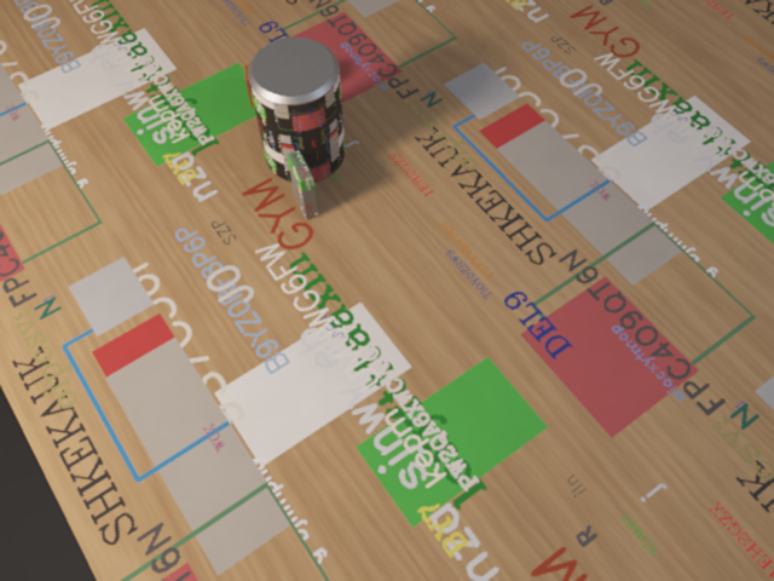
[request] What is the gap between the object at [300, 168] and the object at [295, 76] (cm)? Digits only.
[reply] 0.4
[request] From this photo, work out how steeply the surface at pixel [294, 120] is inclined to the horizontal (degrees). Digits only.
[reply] 90
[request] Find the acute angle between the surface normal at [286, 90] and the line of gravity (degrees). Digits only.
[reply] 1
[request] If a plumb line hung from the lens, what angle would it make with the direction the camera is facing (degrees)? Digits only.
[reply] 29
